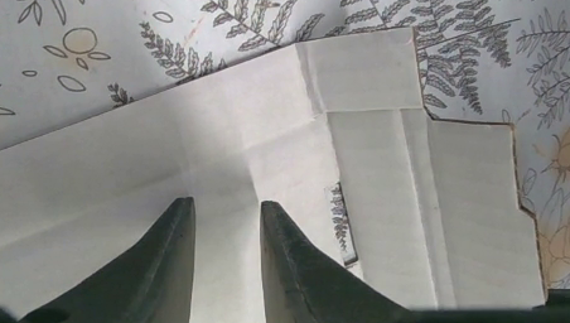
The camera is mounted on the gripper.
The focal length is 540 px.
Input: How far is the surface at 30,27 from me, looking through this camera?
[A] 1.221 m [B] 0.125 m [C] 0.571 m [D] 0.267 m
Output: B
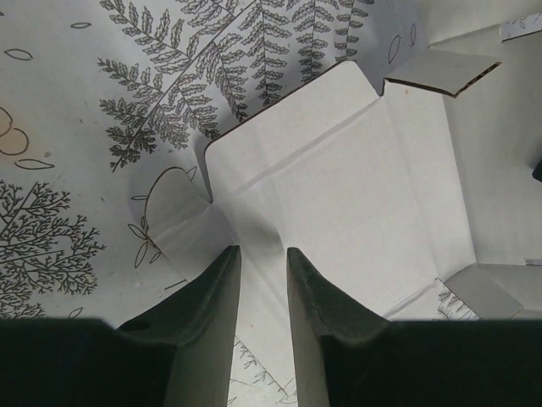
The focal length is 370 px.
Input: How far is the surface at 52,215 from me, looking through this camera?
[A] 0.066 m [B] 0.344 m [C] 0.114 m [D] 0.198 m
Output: C
